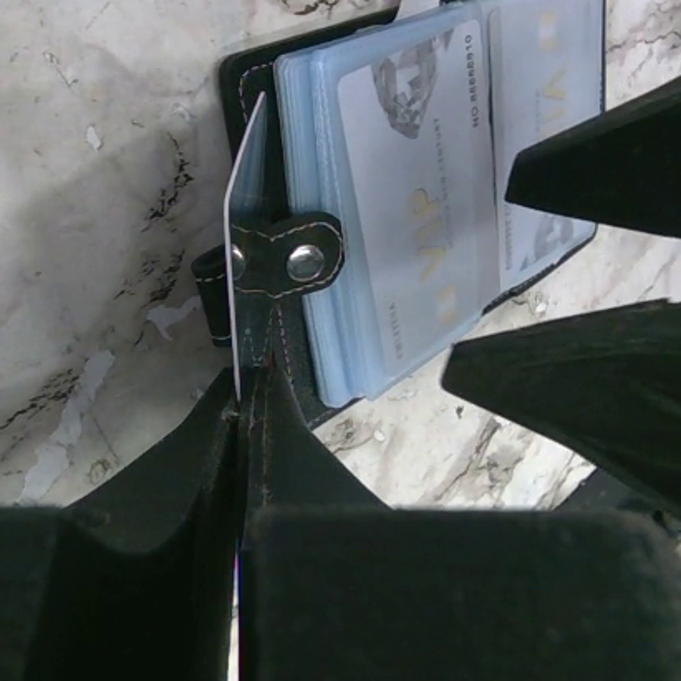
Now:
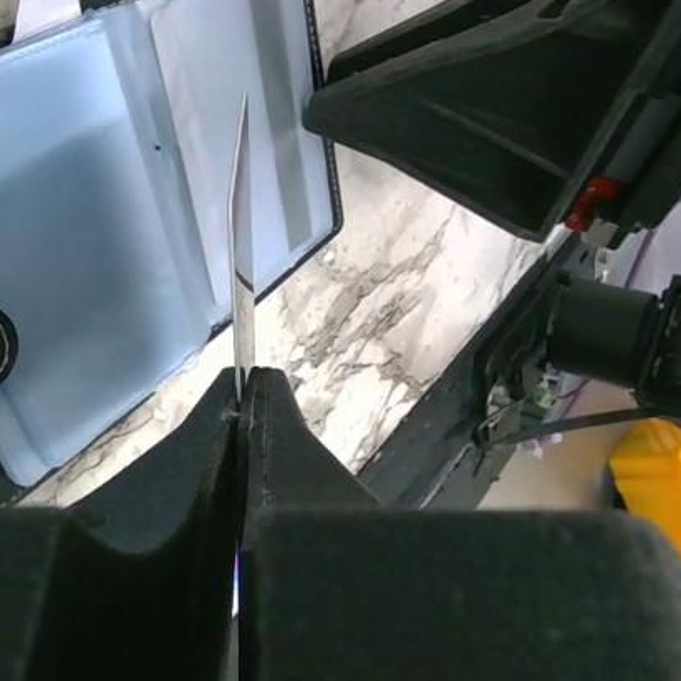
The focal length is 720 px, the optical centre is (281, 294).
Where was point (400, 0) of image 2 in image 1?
[637, 67]
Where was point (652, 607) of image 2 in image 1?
on the gripper
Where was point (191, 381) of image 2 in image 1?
[408, 409]
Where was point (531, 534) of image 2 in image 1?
on the gripper
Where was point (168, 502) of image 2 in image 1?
on the gripper
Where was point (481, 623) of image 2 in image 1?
on the gripper
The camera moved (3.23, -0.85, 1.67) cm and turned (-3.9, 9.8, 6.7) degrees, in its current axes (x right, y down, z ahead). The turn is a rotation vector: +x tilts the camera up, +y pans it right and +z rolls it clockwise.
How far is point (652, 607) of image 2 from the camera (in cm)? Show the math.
In image 1: it moves with the camera, so can't triangulate
Depth by eye ≈ 3.1 cm
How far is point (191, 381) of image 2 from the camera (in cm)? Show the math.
In image 1: (408, 409)
Lens distortion: small
Corrected for the turn = (408, 409) rotated by (3.9, -9.8, -6.7) degrees = (293, 350)
Shift in x = 293 − 191 = 102 px
Pixels from centre = 293 − 281 = 12 px
Depth = (focal length × move right − pixels from centre × move ahead) / shift = (720 × 3.23 − 12 × 1.67) / 102 = (2325.6 − 20.04) / 102 = 2305.56 / 102 = 22.6 cm
